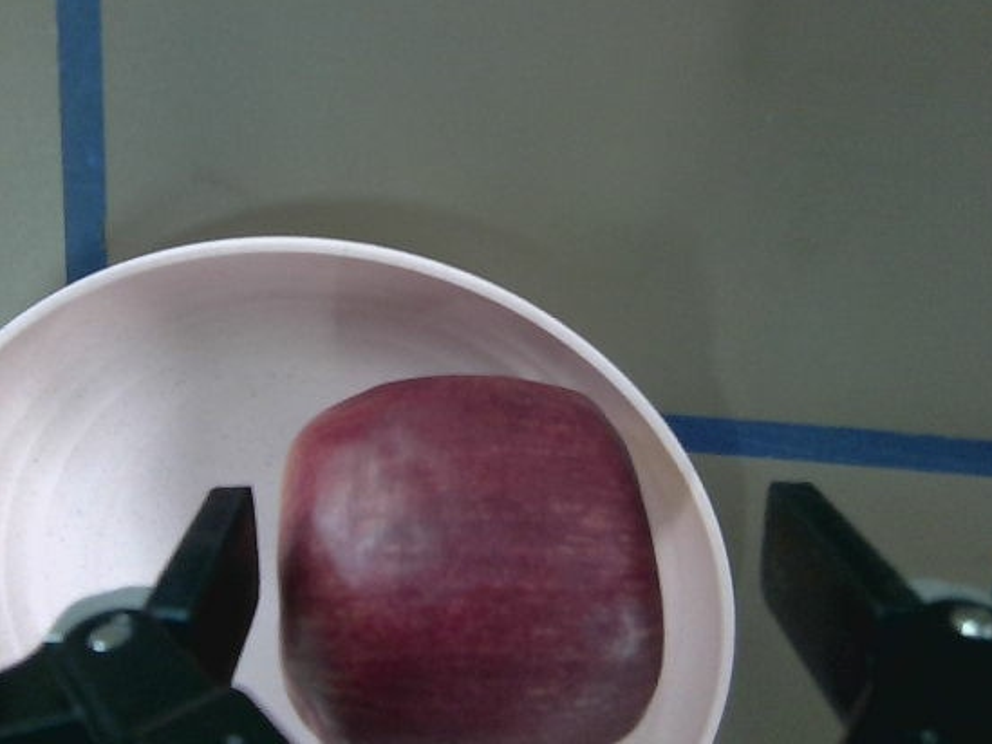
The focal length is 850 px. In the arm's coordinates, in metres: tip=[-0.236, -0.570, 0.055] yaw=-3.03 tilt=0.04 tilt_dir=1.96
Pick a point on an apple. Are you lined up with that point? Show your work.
Apple: pixel (470, 589)
Going straight down, the gripper lands at: (507, 512)
Gap right in the picture ≈ -0.007 m
Gap up in the picture ≈ 0.001 m
Picture right, in the arm's axes = (cos(yaw), sin(yaw)) = (cos(-3.03), sin(-3.03)) = (-0.994, -0.111)
Picture up, in the arm's axes = (-sin(yaw), cos(yaw)) = (0.111, -0.994)
Move = gap right · picture right + gap up · picture up = -0.007 · (-0.994, -0.111) + 0.001 · (0.111, -0.994) = (0.007, 0.000) m
Goal = tip + move = (-0.236, -0.570) + (0.007, 0.000) = (-0.229, -0.570) m
Distance to move = √(0.007² + 0.000²) = 0.007 m
Lined up (within 0.02 m)? 0.007 < 0.02, so yes
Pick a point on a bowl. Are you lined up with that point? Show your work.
Bowl: pixel (161, 381)
Going straight down, the gripper lands at: (507, 512)
Gap right in the picture ≈ -0.079 m
Gap up in the picture ≈ 0.012 m
Picture right, in the arm's axes = (cos(yaw), sin(yaw)) = (cos(-3.03), sin(-3.03)) = (-0.994, -0.111)
Picture up, in the arm's axes = (-sin(yaw), cos(yaw)) = (0.111, -0.994)
Move = gap right · picture right + gap up · picture up = -0.079 · (-0.994, -0.111) + 0.012 · (0.111, -0.994) = (0.080, -0.003) m
Goal = tip + move = (-0.236, -0.570) + (0.080, -0.003) = (-0.156, -0.573) m
Distance to move = √(0.080² + (-0.003)²) = 0.080 m
Lined up (within 0.02 m)? 0.080 ≥ 0.02, so no
